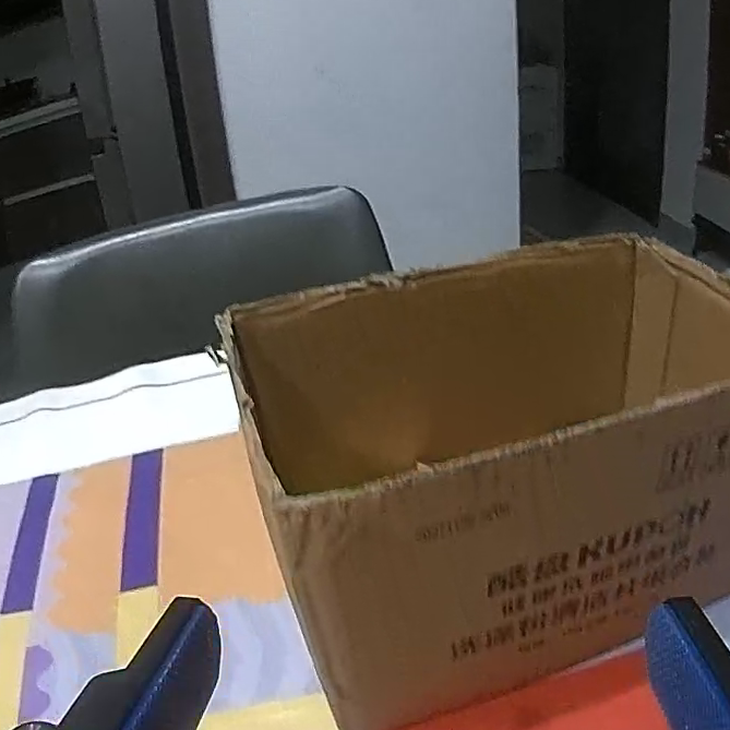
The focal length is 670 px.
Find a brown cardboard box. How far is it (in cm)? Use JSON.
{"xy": [509, 452], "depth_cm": 20.9}
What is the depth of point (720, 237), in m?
2.351
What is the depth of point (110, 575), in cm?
37.7
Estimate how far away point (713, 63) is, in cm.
207.6
